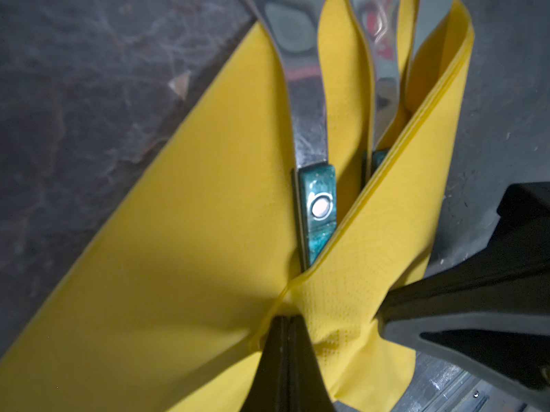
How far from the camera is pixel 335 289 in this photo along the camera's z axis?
0.280ft

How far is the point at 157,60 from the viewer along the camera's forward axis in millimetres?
54

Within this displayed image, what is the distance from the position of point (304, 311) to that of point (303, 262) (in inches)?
0.73

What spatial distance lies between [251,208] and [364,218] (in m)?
0.039

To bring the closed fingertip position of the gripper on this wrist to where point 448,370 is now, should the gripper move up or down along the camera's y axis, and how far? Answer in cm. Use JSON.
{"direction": "down", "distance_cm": 10.3}

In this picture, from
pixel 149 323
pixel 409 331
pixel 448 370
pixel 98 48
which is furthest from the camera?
pixel 448 370

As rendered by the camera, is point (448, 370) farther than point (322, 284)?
Yes

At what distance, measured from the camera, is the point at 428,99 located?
7.4cm

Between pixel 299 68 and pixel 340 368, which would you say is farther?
pixel 340 368

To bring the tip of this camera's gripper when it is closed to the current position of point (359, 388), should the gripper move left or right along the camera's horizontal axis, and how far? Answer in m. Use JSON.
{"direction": "right", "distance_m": 0.036}

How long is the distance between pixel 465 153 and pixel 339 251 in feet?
0.329

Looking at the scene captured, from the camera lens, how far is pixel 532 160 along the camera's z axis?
6.37 inches

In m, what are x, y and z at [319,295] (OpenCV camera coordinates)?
(0.017, 0.031, 0.085)

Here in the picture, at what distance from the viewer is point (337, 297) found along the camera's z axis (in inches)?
3.42

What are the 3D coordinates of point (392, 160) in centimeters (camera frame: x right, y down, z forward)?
(4.0, -1.5, 7.6)

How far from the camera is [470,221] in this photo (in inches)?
5.78

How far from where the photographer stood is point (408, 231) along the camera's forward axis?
0.294 ft

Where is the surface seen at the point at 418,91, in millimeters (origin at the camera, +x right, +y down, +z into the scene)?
(55, -41, 84)

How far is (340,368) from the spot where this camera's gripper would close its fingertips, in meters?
0.029

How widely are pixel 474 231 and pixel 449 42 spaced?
0.129 m

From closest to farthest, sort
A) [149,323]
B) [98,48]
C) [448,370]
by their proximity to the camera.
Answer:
1. [98,48]
2. [149,323]
3. [448,370]

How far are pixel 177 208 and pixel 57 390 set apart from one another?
5.6cm

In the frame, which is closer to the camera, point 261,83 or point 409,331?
point 261,83

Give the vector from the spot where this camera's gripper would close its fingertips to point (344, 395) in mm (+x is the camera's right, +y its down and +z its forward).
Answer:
(28, 34, 13)

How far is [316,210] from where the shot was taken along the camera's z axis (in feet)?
0.241

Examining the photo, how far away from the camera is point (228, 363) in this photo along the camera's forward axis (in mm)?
89
